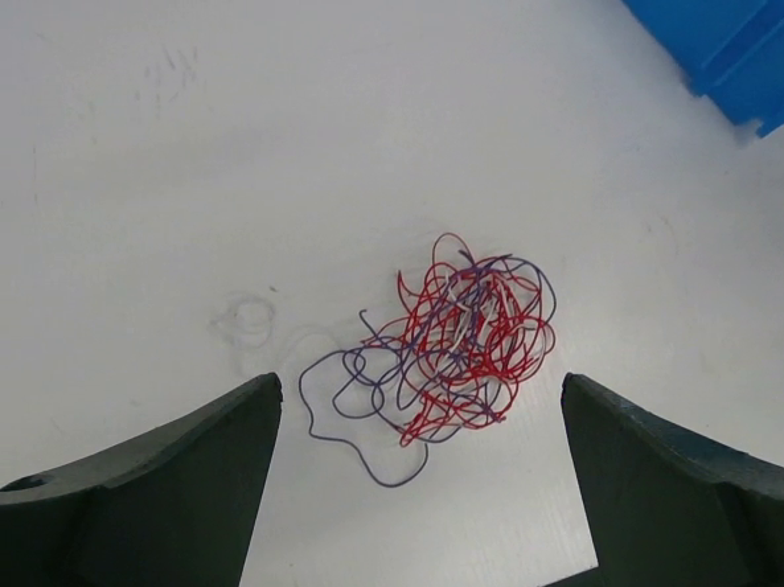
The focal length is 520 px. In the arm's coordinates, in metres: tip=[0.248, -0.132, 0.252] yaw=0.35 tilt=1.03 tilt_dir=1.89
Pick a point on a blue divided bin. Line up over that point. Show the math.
Blue divided bin: at (762, 56)
Spot straight below the gripper: (407, 394)
Gap right in the image ≈ 0.253 m
Gap up in the image ≈ 0.240 m
Image right, in the arm's axes = (cos(yaw), sin(yaw)) = (cos(0.35), sin(0.35)) = (0.939, 0.343)
Image up, in the arm's axes = (-sin(yaw), cos(yaw)) = (-0.343, 0.939)
Move = gap right × image right + gap up × image up = 0.253 × (0.939, 0.343) + 0.240 × (-0.343, 0.939) = (0.155, 0.312) m
Target = tip + move = (0.248, -0.132) + (0.155, 0.312) = (0.403, 0.180) m
Distance to move = √(0.155² + 0.312²) = 0.348 m
Lined up before moving (within 0.02 m)? 0.348 ≥ 0.02, so no
